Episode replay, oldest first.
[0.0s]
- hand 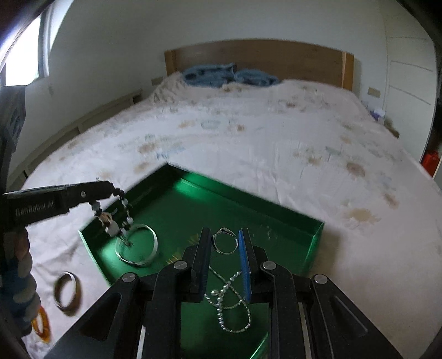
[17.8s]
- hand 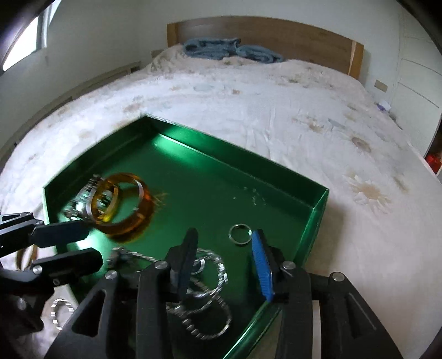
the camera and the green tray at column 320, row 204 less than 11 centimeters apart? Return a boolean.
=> false
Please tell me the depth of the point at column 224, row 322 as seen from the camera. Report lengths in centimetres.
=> 9.7 centimeters
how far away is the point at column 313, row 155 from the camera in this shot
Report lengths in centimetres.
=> 22.7 centimeters
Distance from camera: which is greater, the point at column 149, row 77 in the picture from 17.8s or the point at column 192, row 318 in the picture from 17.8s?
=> the point at column 149, row 77 in the picture from 17.8s
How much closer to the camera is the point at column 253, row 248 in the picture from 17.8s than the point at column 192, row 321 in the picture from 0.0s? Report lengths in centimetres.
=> 3.2 centimeters
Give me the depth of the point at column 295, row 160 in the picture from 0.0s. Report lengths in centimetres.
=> 35.8 centimeters
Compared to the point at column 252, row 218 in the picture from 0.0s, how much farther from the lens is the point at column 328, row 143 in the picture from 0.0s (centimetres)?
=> 17.3 centimeters
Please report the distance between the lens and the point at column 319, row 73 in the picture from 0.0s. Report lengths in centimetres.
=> 108.4 centimeters
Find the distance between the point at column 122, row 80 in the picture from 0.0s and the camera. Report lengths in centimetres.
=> 136.0 centimeters
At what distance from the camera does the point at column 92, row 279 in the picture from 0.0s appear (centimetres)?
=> 16.7 centimeters
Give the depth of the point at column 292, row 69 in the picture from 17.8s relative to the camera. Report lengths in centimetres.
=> 83.4 centimeters
